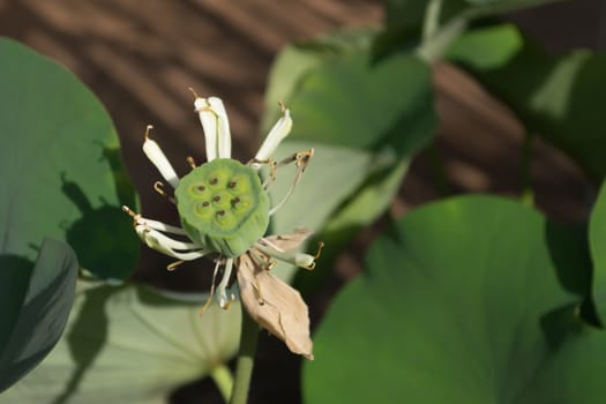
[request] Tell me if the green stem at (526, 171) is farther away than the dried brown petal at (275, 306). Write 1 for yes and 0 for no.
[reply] 1
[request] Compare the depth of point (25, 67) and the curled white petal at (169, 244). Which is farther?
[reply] Point (25, 67).
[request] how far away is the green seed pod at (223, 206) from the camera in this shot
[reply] ~46.6 cm.
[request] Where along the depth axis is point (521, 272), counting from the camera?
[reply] ~64.5 cm.
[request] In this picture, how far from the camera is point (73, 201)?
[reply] ~57.7 cm.
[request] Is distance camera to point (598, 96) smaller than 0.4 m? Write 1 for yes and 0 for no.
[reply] 0
